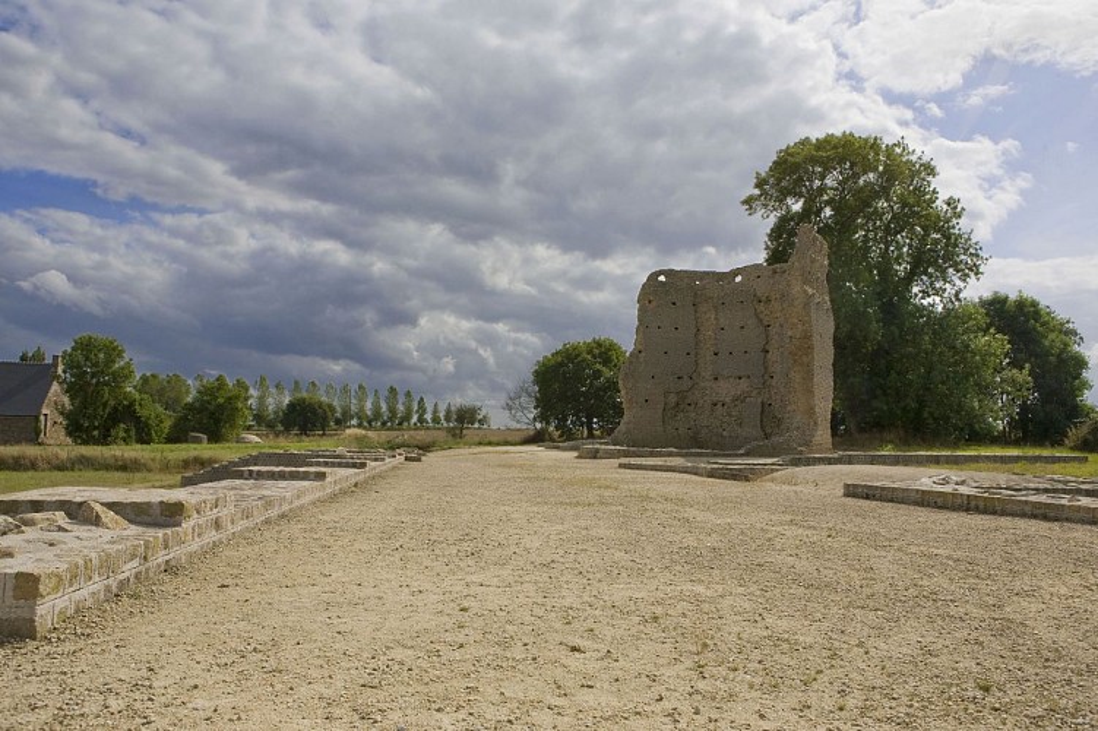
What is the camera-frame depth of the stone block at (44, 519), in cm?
520.7
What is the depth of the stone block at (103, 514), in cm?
539.8
